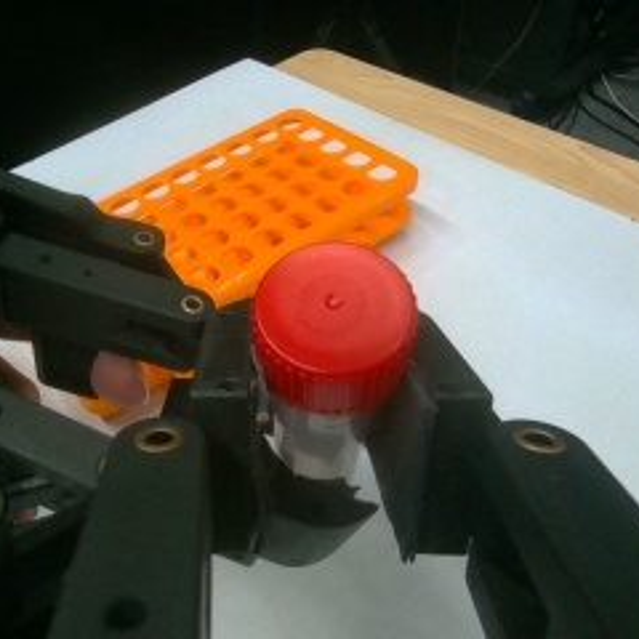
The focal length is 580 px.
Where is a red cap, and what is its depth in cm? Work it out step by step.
Location: (334, 315)
Edges: (335, 243), (335, 414)
Apparent span = 414 - 243 = 171 px
Real span ≈ 2.6 cm
Depth = focal length * real span / apparent span = 580 * 2.6 / 171 = 8.8 cm
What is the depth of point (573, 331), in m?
0.318
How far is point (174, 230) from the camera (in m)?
0.340
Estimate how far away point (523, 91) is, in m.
1.506
